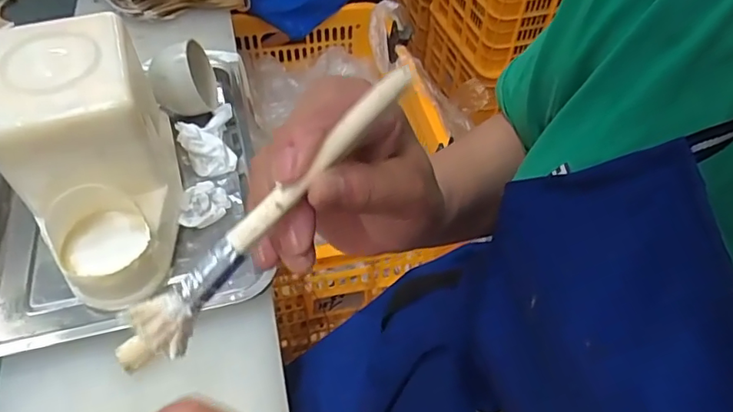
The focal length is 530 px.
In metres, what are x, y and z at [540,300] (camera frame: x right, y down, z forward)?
(0.088, 0.048, 0.271)

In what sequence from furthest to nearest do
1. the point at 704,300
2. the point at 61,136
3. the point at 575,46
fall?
the point at 61,136 → the point at 575,46 → the point at 704,300

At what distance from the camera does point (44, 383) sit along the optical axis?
467 millimetres

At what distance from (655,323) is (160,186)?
476mm

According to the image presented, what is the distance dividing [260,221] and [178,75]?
0.519m

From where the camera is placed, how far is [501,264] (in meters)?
0.328

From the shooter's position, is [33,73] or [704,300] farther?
[33,73]

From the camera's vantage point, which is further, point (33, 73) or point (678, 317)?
point (33, 73)

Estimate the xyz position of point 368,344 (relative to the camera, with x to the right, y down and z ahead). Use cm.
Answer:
(0.2, 14.2, 54.5)

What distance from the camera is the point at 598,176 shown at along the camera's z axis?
0.247 meters

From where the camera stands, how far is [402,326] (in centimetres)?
48.5

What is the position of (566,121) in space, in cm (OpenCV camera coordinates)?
(10.8, -4.5, 28.8)

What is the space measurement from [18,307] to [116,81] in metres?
0.239

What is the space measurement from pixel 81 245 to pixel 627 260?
1.572ft

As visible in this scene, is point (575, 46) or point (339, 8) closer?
point (575, 46)

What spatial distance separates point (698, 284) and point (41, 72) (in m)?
0.521

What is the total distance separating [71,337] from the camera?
0.481 meters

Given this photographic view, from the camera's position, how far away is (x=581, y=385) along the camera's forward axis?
0.778 feet

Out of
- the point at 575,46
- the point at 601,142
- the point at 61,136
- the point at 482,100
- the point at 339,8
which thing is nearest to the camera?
the point at 601,142

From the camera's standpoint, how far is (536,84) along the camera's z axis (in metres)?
0.349

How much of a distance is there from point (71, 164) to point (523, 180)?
0.410 meters

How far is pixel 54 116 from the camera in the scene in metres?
0.451

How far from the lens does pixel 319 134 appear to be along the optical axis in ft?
0.663
